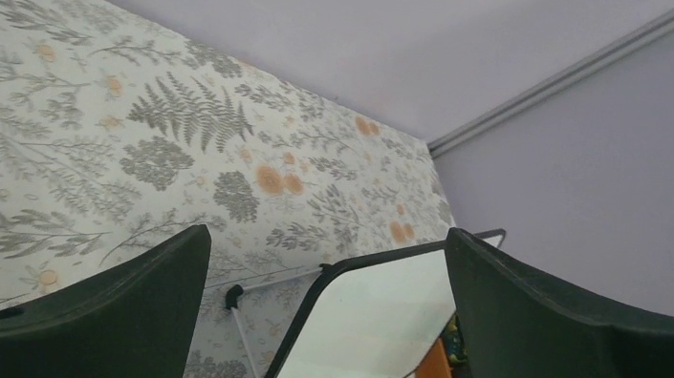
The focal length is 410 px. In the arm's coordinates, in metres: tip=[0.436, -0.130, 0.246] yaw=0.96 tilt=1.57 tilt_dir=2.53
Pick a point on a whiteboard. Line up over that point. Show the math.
Whiteboard: pixel (380, 304)
Where the gripper would land: (84, 368)
Error right in the picture: about 0.127 m
Error up in the picture: about 0.039 m
Picture right, in the arm's axes = (cos(yaw), sin(yaw)) = (cos(0.96), sin(0.96)) = (0.574, 0.819)
Picture up, in the arm's axes = (-sin(yaw), cos(yaw)) = (-0.819, 0.574)
Move = error right * picture right + error up * picture up = 0.127 * (0.574, 0.819) + 0.039 * (-0.819, 0.574) = (0.041, 0.126) m
New position = tip + move = (0.436, -0.130) + (0.041, 0.126) = (0.477, -0.004) m
Length of the move = sqrt(0.041^2 + 0.126^2) = 0.133 m
Lined up before moving (within 0.02 m)? 0.133 >= 0.02, so no
